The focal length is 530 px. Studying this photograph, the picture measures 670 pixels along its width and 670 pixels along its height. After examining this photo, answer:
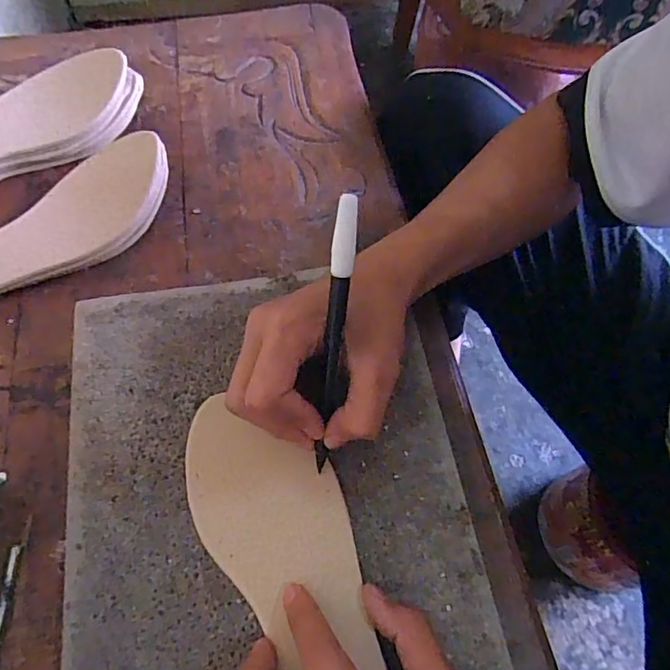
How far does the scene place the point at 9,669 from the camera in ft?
0.873

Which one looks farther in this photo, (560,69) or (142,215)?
(560,69)

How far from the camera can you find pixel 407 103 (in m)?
0.467

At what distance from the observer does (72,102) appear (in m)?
0.426

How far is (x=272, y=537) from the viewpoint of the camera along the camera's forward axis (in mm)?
280

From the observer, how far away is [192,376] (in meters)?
0.330

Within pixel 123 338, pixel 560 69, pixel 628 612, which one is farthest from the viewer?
pixel 560 69

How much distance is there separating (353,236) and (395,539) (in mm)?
164

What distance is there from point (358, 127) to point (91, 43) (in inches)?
11.52

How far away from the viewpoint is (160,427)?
0.314 m

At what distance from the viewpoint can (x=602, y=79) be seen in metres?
0.354

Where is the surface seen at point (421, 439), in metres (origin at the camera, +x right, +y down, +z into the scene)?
(0.051, 0.062, 0.312)

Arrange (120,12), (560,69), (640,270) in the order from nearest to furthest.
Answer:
(640,270) < (560,69) < (120,12)

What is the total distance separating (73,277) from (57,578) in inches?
8.00

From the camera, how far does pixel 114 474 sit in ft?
0.982

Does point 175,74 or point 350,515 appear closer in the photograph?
point 350,515

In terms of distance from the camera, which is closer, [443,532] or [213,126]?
[443,532]

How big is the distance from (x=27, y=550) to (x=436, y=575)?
0.739 feet

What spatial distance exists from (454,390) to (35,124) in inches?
15.13

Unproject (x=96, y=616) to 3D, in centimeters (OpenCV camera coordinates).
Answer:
(-12.0, 14.1, 26.5)

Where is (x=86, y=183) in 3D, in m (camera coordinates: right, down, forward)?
(-0.185, -0.113, 0.392)

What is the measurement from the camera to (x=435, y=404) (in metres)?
0.325

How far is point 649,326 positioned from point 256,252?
0.359 metres
